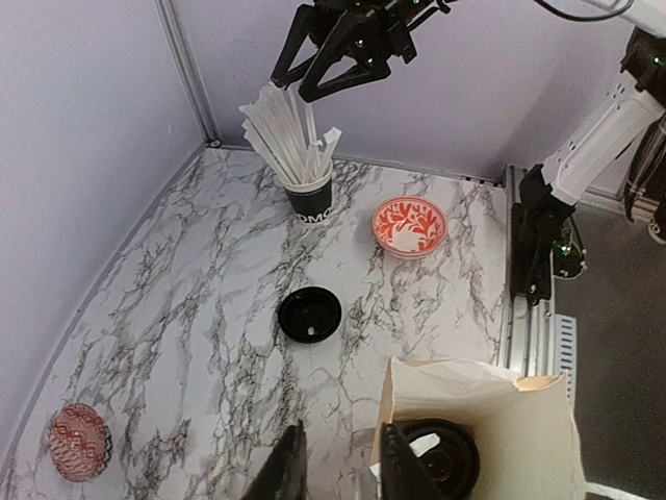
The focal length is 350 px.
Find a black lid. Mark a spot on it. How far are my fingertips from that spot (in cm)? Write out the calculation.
Where the fingertips would meet: at (342, 440), depth ≈ 9.3 cm
Black lid: at (310, 313), depth ≈ 50.1 cm
Forward = object depth - fingertip depth = 50.1 - 9.3 = 40.8 cm
Right of the fingertips ≈ -4.3 cm
Down from the fingertips ≈ 2.7 cm
Distance = √(forward² + right² + down²) = √(40.8² + (-4.3)² + 2.7²) = 41.1 cm
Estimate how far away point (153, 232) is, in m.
0.644
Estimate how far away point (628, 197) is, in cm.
55.8
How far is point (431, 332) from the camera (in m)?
0.472
